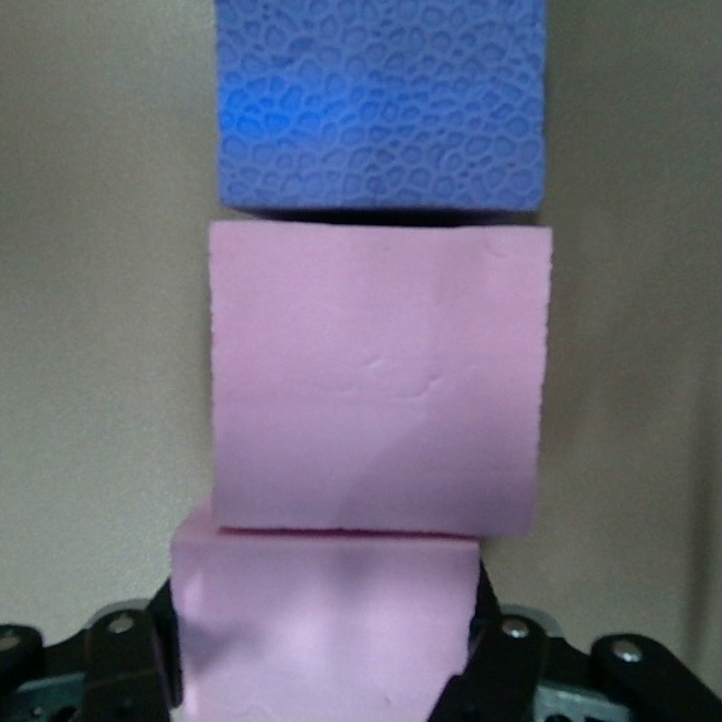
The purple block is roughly 0.061 m across.
